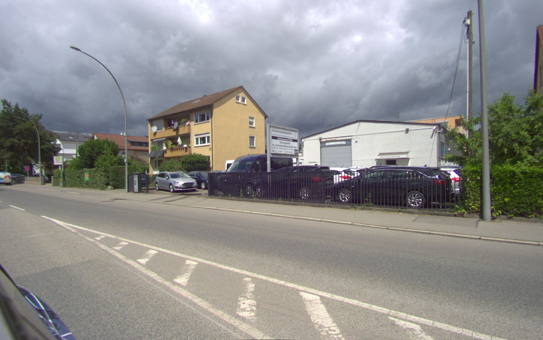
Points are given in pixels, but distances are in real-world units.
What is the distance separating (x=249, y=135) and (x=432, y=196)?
3053 cm

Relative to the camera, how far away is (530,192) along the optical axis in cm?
744

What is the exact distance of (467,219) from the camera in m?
8.06

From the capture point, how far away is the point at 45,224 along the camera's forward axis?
838 cm

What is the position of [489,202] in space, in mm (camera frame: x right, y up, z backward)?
(6146, -889, -7817)

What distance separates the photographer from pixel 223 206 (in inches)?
490

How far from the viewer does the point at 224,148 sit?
3483 cm

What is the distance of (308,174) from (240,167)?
7184 millimetres

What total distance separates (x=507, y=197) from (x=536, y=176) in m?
0.81

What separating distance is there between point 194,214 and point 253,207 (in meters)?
2.49

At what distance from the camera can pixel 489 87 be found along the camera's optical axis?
26.4 feet

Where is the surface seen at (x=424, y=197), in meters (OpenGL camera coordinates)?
(5.39, -0.95, -9.70)

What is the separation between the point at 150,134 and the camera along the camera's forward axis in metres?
41.9

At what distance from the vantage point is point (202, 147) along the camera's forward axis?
34.8 m

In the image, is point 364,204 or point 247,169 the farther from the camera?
point 247,169

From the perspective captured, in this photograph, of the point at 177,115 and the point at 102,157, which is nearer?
the point at 102,157

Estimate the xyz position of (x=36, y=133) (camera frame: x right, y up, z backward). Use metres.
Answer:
(-36.67, 5.49, -44.80)

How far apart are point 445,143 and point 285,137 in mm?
22790

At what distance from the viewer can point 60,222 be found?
343 inches

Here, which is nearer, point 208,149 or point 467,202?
point 467,202

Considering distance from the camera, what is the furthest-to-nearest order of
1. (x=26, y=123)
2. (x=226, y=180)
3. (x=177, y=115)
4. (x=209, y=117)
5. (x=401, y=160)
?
(x=26, y=123)
(x=177, y=115)
(x=209, y=117)
(x=401, y=160)
(x=226, y=180)

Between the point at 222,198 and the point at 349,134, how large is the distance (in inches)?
849

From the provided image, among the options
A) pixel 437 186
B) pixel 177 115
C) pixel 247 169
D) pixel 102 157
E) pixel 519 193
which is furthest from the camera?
pixel 177 115
